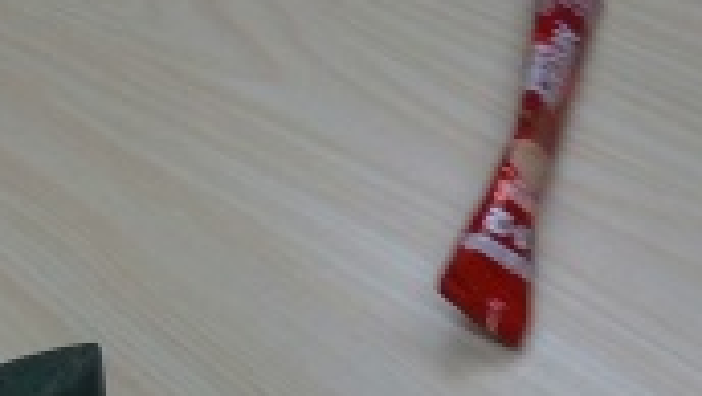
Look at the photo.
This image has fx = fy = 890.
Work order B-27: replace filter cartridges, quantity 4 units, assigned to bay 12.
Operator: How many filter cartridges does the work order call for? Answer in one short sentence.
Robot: The work order calls for 4 units.
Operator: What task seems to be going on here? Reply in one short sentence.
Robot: The gripper may be about to pick up a red stick-shaped packet from a surface with a wood-grain pattern.
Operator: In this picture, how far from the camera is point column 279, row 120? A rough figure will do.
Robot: about 290 millimeters
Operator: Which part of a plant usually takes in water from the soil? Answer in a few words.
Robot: The roots
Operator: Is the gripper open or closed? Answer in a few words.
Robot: Can't tell from this view
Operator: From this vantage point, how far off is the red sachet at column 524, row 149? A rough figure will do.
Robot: about 240 millimeters
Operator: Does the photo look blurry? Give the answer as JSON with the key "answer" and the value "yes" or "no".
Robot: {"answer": "yes"}
